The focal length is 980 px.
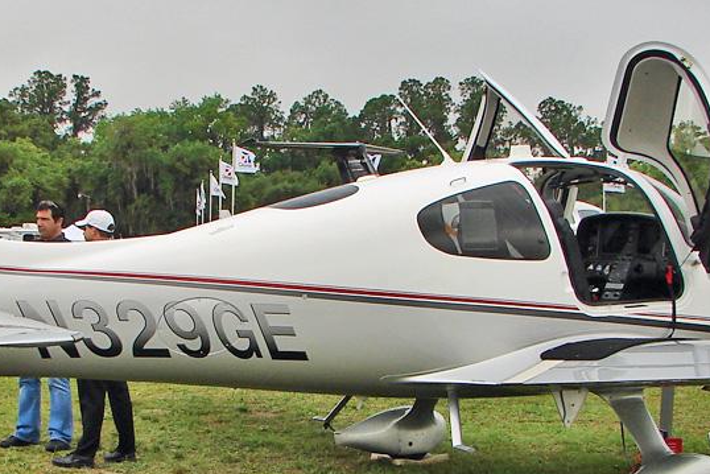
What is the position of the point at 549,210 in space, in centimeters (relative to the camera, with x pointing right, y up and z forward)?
(127, 17, 650)

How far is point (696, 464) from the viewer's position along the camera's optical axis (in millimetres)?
6031

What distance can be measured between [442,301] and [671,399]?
2.80m

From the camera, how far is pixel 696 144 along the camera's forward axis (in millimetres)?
6474

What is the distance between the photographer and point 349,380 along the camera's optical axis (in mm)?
6284

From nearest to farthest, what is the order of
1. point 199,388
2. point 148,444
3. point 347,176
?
point 148,444 → point 199,388 → point 347,176

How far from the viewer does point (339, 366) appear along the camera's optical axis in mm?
6196

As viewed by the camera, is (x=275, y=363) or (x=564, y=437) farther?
(x=564, y=437)

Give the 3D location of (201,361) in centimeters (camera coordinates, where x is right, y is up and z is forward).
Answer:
(-94, -76, 592)

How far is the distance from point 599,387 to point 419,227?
147 centimetres

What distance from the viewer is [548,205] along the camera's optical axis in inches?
260

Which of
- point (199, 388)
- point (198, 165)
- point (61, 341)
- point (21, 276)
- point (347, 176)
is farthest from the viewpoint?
point (198, 165)

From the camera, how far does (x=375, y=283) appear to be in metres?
6.12

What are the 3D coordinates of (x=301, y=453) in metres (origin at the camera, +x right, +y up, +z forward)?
(-0.45, -1.80, 8.06)

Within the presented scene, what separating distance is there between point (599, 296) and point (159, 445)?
3868 millimetres

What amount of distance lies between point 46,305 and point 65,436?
2737 millimetres

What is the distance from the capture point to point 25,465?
7.36 meters

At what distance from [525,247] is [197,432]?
12.9ft

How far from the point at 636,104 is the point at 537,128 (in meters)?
0.68

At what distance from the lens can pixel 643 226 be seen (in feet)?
23.4

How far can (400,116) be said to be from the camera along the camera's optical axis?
148 ft

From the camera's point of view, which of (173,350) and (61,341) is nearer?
(61,341)

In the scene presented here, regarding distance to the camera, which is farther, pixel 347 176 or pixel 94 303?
pixel 347 176
